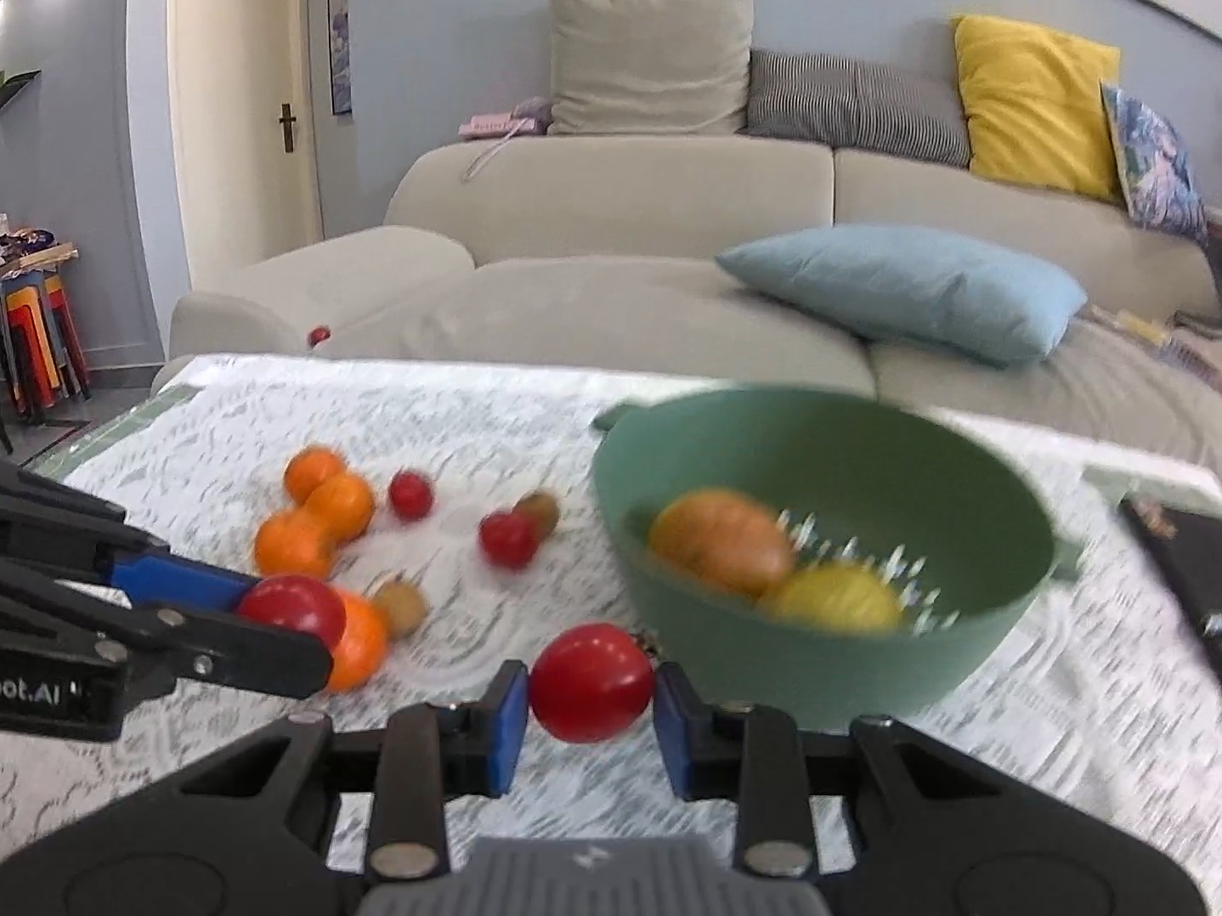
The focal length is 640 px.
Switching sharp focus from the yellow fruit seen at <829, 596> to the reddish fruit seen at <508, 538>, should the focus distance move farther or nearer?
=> Farther.
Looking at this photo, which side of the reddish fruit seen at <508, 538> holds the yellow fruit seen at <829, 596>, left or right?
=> Right.
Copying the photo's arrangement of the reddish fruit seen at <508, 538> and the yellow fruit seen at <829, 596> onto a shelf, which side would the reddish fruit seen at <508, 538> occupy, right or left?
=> Left.
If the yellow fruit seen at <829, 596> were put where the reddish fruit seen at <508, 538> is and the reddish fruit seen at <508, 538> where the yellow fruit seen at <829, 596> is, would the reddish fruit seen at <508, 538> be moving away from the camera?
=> No.
